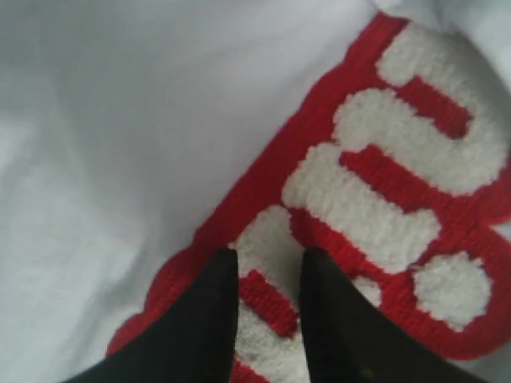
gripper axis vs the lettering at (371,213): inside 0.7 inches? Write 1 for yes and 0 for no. 0
